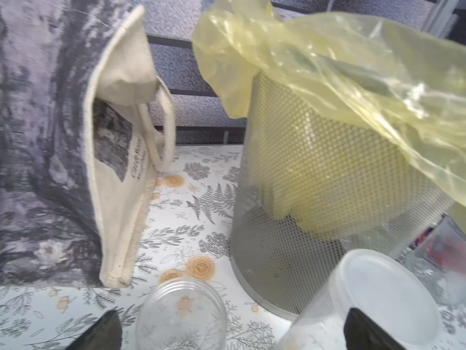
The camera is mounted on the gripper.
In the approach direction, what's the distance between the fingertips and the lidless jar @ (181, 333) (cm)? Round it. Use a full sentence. The approach depth from the fingertips to the lidless jar @ (181, 333) is about 10 centimetres.
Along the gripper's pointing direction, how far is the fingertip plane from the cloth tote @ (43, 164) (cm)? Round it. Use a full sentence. In the pointing direction, the distance still to close between the jaws and the cloth tote @ (43, 164) is 16 centimetres.
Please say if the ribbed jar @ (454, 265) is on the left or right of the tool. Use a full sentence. Relative to the end effector, the ribbed jar @ (454, 265) falls on the right.
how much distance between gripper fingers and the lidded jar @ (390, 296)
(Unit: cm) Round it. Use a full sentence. The separation between the fingertips and the lidded jar @ (390, 296) measures 10 centimetres.
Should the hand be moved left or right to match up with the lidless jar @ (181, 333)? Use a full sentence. In the photo, the lidless jar @ (181, 333) is found to the left of the gripper.
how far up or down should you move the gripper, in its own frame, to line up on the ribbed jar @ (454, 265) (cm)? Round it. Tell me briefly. Shift 13 centimetres down.
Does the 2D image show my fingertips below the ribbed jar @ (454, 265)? Yes.
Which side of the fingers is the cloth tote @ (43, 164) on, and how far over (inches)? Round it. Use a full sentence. The arm's lateral step to align the jaws with the cloth tote @ (43, 164) is 8 inches to the left.
